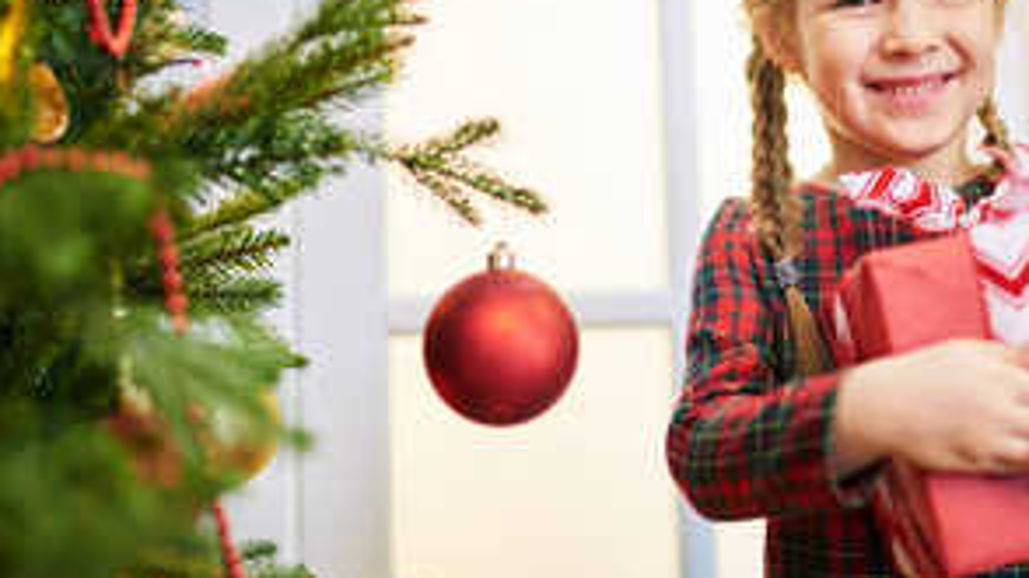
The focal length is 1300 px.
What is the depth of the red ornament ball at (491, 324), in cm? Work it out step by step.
Opposite edges: (444, 404), (556, 292)
Real size ≈ 11.8 cm
Size in the image = sqrt((556 - 444)^2 + (404 - 292)^2) = 158 px
Distance from the camera = focal length * real size / size in the image = 1300 * 11.8 / 158 = 97.1 cm
